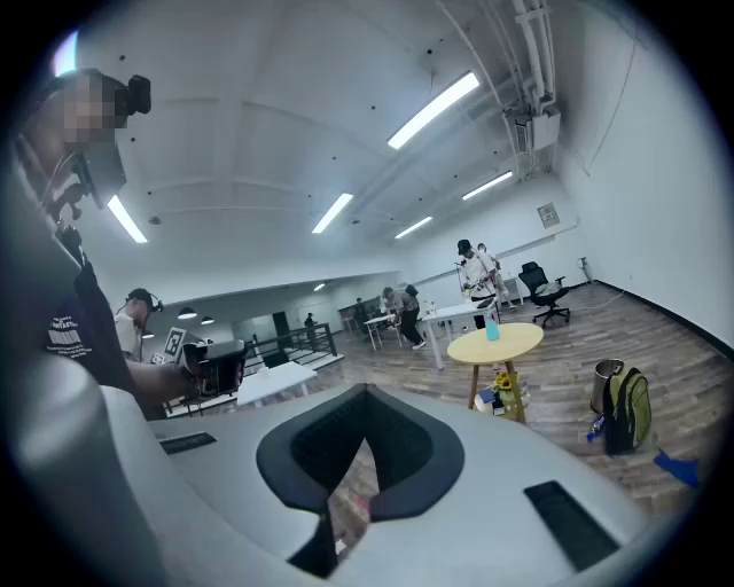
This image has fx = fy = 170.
Given the blue spray bottle at <493, 330> and pixel <301, 274>, return the one farther from the camera.
A: the blue spray bottle at <493, 330>
B: pixel <301, 274>
-> B
Which lies at the greater depth: pixel <491, 303> or pixel <439, 197>?
A: pixel <491, 303>
B: pixel <439, 197>
-> B
What's the distance from my viewpoint to pixel <333, 146>?
A: 252 cm
B: 409 cm
-> A
Camera distance of pixel <357, 196>?
A: 249 cm
B: 416 cm
-> B
what is distance of pixel <523, 318> to the camera
A: 294 cm
B: 199 cm
-> A
Find the depth of pixel <313, 196>.
A: 251 cm
B: 375 cm
-> B
